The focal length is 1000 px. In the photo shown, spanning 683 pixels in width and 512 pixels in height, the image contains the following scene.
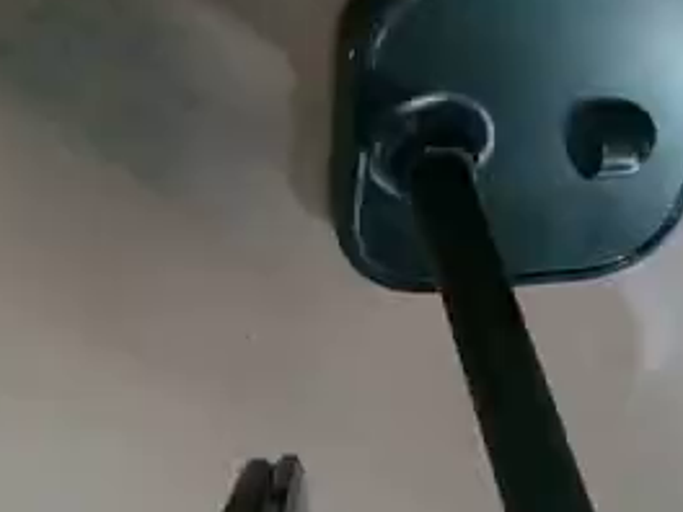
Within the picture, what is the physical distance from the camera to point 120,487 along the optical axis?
433 millimetres

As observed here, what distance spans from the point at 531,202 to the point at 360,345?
101 mm

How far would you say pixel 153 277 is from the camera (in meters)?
0.342

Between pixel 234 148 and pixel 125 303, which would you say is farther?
pixel 125 303

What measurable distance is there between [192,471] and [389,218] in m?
0.176

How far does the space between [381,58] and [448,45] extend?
0.062 feet

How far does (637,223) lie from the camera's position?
1.126 ft

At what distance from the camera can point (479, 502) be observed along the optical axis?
20.17 inches

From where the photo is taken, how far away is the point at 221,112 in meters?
0.297

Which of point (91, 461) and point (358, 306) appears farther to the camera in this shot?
point (91, 461)

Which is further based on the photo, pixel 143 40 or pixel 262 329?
pixel 262 329

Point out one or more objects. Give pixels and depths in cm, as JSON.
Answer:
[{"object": "pole", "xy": [513, 389], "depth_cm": 23.7}]

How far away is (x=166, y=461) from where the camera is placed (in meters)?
0.425

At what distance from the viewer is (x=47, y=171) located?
30.0 cm

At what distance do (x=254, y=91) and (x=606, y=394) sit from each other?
24.8 cm

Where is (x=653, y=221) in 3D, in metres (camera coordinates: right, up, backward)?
(0.107, 0.012, -0.343)

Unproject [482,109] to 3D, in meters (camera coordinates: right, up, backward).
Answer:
(0.041, 0.042, -0.295)

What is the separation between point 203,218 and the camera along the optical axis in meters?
0.326
